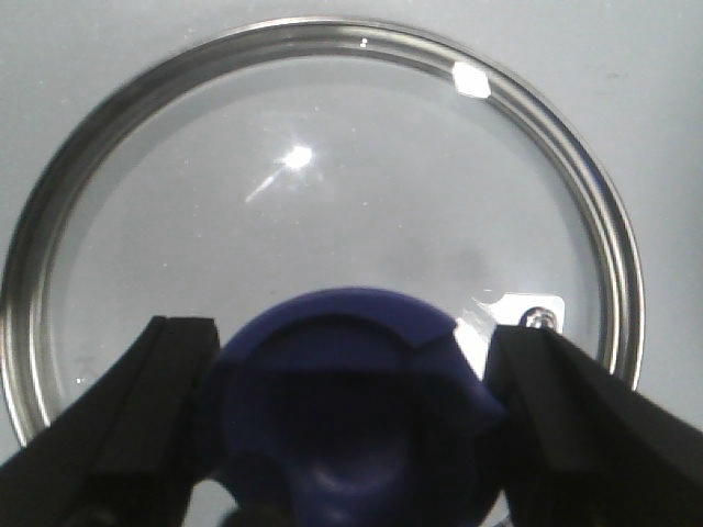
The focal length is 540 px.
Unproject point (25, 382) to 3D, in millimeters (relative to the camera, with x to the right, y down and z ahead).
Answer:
(-87, 38, 145)

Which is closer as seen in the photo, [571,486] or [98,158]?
[571,486]

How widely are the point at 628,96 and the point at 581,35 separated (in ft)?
0.069

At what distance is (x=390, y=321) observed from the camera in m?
0.097

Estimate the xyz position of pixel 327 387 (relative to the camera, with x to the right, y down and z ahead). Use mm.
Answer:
(-5, 27, 101)

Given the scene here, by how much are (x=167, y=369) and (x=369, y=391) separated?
0.120 feet

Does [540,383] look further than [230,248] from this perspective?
No

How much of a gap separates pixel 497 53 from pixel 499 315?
7.2 centimetres

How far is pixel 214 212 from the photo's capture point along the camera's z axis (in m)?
0.144

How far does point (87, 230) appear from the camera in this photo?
0.468 ft

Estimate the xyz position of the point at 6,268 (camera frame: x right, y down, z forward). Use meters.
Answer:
(-0.088, 0.007, 0.139)

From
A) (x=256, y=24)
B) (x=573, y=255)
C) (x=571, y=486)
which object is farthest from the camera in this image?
(x=573, y=255)

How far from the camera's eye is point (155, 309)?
149mm

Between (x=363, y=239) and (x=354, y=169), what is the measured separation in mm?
19

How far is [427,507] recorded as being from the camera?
0.331 feet

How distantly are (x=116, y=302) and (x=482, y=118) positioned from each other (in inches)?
4.33

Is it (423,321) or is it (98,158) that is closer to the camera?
(423,321)

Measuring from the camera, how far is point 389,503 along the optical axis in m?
0.103

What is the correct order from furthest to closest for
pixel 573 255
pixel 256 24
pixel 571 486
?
pixel 573 255, pixel 256 24, pixel 571 486

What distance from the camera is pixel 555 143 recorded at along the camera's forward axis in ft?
0.480

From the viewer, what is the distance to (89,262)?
144 millimetres

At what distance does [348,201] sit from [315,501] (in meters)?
0.075

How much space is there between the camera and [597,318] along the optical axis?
6.32 inches
